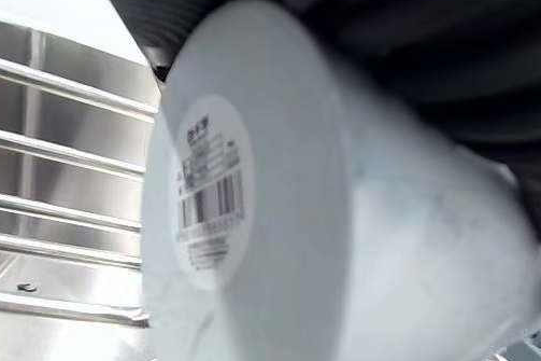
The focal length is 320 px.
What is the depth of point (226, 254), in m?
0.067
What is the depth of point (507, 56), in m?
0.048
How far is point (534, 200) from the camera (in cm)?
6.2
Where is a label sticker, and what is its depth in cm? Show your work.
Location: (212, 176)
Endpoints: (211, 95), (211, 289)
Size in pixels = 289 - 95 = 194 px
True size ≈ 4.2 cm
Depth = focal length * true size / size in pixels = 320 * 4.2 / 194 = 6.9 cm
